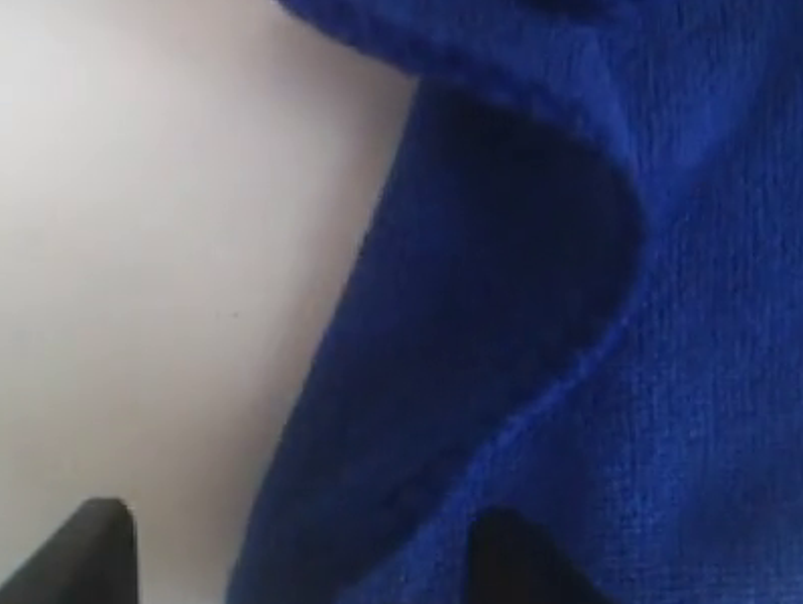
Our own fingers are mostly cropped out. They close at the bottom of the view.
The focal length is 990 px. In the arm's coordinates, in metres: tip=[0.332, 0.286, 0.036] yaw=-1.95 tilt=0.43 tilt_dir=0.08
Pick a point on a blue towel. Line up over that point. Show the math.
Blue towel: at (707, 340)
Where the gripper would land: (319, 549)
Error right in the picture ≈ 0.051 m
Error up in the picture ≈ 0.030 m
Picture right, in the arm's axes = (cos(yaw), sin(yaw)) = (cos(-1.95), sin(-1.95)) = (-0.370, -0.929)
Picture up, in the arm's axes = (-sin(yaw), cos(yaw)) = (0.929, -0.370)
Move = error right × picture right + error up × picture up = 0.051 × (-0.370, -0.929) + 0.030 × (0.929, -0.370) = (0.009, -0.058) m
Goal = tip + move = (0.332, 0.286) + (0.009, -0.058) = (0.341, 0.228) m
Length of the move = √(0.009² + (-0.058)²) = 0.059 m
Lined up before the move (within 0.02 m)? 0.059 ≥ 0.02, so no
